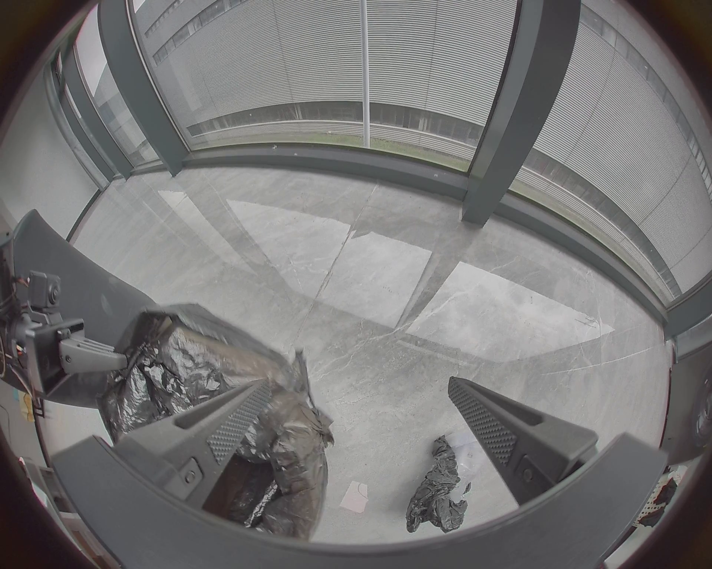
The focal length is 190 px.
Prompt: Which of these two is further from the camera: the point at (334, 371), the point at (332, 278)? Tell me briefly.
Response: The point at (332, 278) is further away.

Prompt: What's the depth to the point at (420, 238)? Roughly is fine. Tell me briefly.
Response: Close to 415 mm.

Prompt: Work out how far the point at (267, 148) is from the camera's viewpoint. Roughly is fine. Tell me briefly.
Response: Somewhere near 584 mm.

